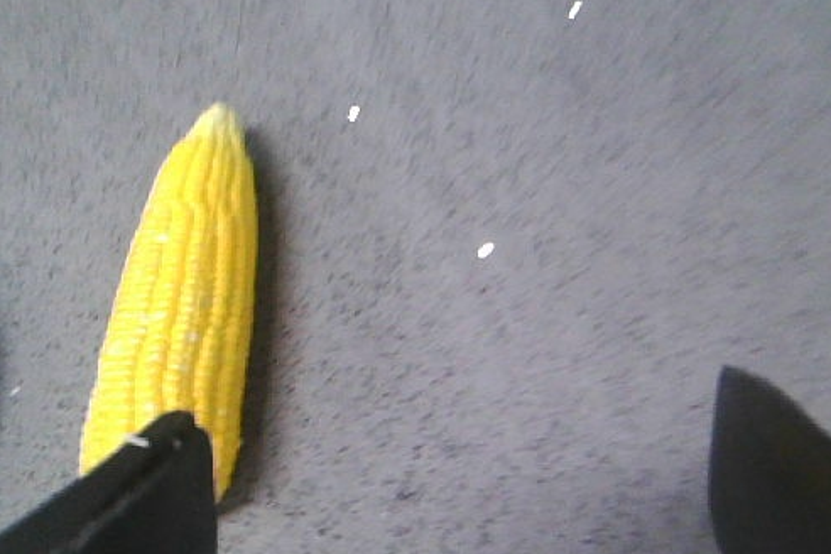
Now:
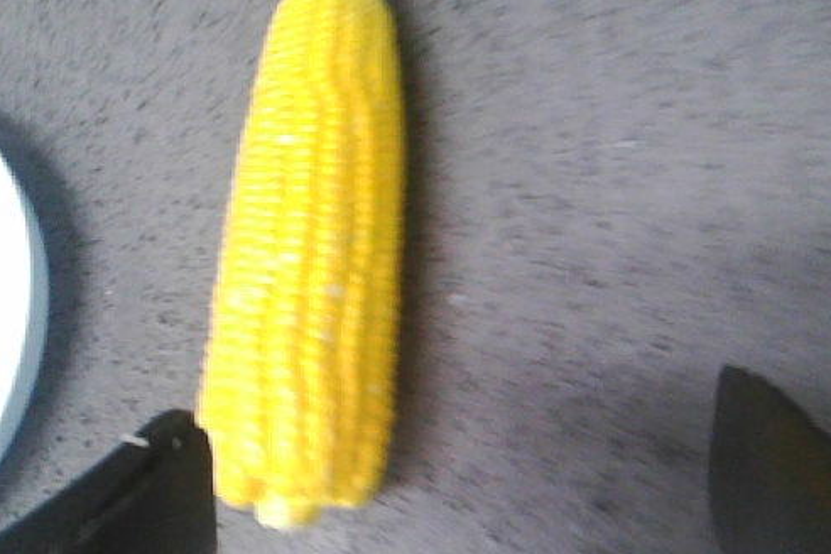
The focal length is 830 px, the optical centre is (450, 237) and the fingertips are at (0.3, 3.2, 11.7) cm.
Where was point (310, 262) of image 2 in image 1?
[174, 318]
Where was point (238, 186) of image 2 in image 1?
[124, 276]
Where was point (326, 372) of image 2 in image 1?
[182, 392]
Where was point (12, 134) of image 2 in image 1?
out of view
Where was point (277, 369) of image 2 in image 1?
[143, 391]
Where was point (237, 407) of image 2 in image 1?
[111, 422]
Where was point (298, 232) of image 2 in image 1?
[166, 297]
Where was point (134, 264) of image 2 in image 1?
[40, 366]
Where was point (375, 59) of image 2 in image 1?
[236, 188]
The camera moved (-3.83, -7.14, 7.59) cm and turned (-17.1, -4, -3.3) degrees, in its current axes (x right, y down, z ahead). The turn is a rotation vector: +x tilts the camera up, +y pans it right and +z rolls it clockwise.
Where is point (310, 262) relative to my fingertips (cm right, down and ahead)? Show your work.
Match in image 1: (174, 318)
Lens distortion: small
With the camera's turn undone = (174, 318) rotated by (17.1, 4, 3.3) degrees = (236, 54)
Shift in y = 54 - 262 = -208 px
Pixels from centre = 54 - 237 = -183 px
Depth = (focal length * move down - pixels from centre * move ahead) / shift = (830 * (-7.14) - (-183) * 7.59) / (-208) = (-5926.2 - (-1388.97)) / (-208) = -4537.23 / (-208) = 21.8 cm
Right of the camera = (x - centre x) * depth / focal length = (310 - 450) * 21.8 / 830 = -3.7 cm
Down from the camera = (y - centre y) * depth / focal length = (262 - 237) * 21.8 / 830 = 0.7 cm
From the fingertips = (right, down, depth) - fingertips = (-3.7, 0.7, 21.8) - (0.3, 3.2, 11.7) = (-4.0, -2.5, 10.1) cm
Would the fingertips close on that exact spot? no
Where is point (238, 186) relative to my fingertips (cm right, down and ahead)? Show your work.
Match in image 1: (124, 276)
Lens distortion: small
With the camera's turn undone = (124, 276) rotated by (17.1, 4, 3.3) degrees = (185, 8)
Shift in y = 8 - 186 = -178 px
Pixels from centre = 8 - 237 = -229 px
Depth = (focal length * move down - pixels from centre * move ahead) / shift = (830 * (-7.14) - (-229) * 7.59) / (-178) = (-5926.2 - (-1738.11)) / (-178) = -4188.09 / (-178) = 23.5 cm
Right of the camera = (x - centre x) * depth / focal length = (238 - 450) * 23.5 / 830 = -6.0 cm
Down from the camera = (y - centre y) * depth / focal length = (186 - 237) * 23.5 / 830 = -1.4 cm
From the fingertips = (right, down, depth) - fingertips = (-6.0, -1.4, 23.5) - (0.3, 3.2, 11.7) = (-6.3, -4.6, 11.8) cm
Would the fingertips close on that exact spot? no
